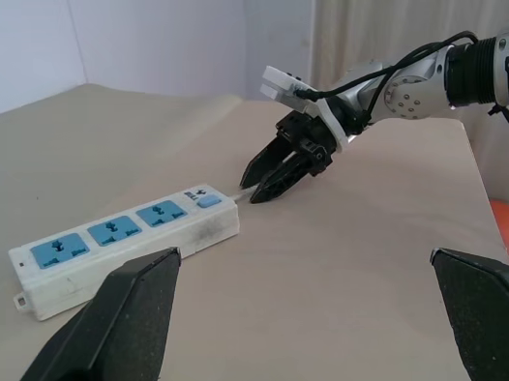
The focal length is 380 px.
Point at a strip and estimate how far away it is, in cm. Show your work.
Pixel: (119, 243)
Edge pixels: (21, 286), (237, 212)
Size in the image = √((237 - 21)² + (286 - 212)²) = 228 px
Real size ≈ 17.3 cm
Distance = focal length × real size / size in the image = 380 × 17.3 / 228 = 28.8 cm
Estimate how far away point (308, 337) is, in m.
0.252
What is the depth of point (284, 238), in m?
0.349
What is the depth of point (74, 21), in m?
0.791
